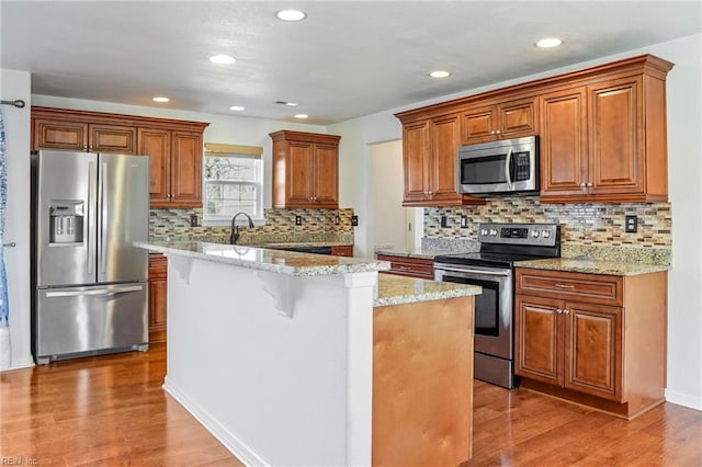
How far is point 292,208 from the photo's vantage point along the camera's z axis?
6.43 metres

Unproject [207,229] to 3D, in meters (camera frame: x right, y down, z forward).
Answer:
(-1.61, -0.04, 6.15)

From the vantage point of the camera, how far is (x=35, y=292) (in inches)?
177

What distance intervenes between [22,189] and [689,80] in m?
4.89

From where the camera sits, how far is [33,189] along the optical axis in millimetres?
4609

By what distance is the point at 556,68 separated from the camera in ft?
13.8

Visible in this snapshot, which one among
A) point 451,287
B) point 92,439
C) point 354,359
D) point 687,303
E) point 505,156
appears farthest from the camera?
point 505,156

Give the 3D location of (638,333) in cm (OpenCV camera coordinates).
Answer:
(177, 62, 336)

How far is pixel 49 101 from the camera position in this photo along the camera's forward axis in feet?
17.1

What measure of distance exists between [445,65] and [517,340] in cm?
209

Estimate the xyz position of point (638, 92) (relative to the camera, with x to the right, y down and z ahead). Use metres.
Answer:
(1.80, -0.88, 3.41)

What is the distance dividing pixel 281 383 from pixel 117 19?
228 centimetres

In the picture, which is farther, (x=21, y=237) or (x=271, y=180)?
(x=271, y=180)

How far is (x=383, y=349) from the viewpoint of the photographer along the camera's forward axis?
216cm

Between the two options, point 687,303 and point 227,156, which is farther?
point 227,156

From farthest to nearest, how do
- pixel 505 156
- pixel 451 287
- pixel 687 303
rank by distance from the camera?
1. pixel 505 156
2. pixel 687 303
3. pixel 451 287

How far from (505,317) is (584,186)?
3.43 feet

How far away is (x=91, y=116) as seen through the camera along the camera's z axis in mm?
5090

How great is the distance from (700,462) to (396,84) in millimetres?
3444

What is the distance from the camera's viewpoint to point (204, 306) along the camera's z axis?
3.21 metres

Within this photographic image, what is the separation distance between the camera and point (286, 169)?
6.29m

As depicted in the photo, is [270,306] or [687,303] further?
[687,303]

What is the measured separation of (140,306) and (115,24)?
8.43ft
